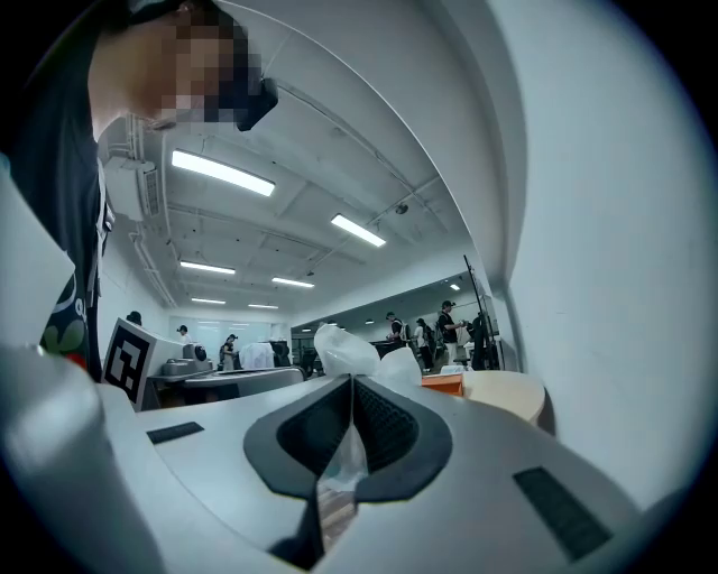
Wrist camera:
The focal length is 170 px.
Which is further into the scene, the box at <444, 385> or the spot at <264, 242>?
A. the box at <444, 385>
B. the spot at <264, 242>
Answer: B. the spot at <264, 242>
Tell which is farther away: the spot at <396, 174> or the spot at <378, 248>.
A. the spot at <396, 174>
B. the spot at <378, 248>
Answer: B. the spot at <378, 248>
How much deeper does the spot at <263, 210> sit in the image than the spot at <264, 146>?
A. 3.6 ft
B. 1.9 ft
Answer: A. 3.6 ft
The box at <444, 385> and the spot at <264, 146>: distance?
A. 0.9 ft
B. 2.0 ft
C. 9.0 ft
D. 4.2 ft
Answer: C. 9.0 ft
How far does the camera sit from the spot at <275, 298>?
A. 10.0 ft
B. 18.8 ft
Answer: B. 18.8 ft
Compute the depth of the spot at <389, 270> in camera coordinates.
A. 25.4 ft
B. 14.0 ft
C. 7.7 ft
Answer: B. 14.0 ft
